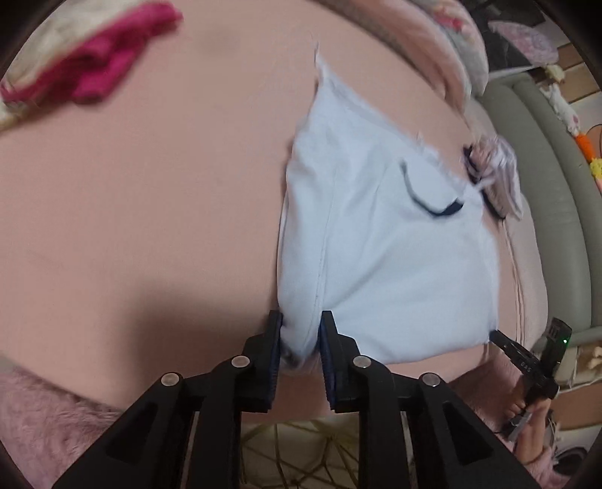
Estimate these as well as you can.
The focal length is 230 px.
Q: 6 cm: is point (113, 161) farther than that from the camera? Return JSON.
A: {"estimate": true}
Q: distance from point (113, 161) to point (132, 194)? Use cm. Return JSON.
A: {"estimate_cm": 3.3}
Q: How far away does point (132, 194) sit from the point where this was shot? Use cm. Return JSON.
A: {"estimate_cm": 11.3}
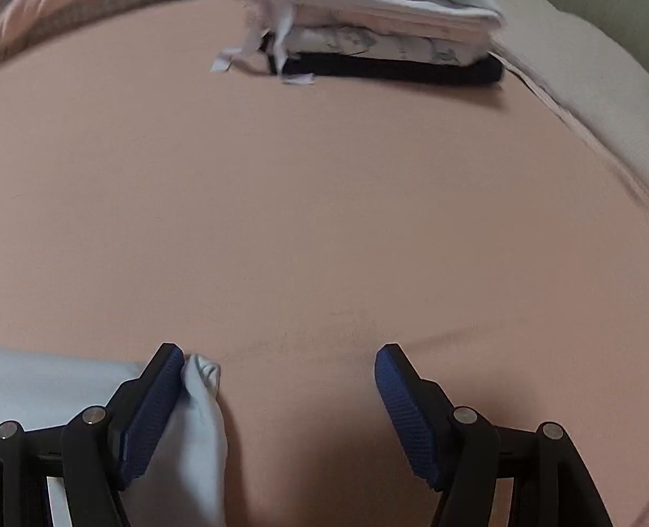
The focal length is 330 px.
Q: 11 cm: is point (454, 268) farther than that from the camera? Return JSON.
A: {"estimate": true}
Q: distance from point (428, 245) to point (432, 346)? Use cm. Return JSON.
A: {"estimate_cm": 5.6}
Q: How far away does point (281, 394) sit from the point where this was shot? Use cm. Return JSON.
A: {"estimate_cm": 12.5}
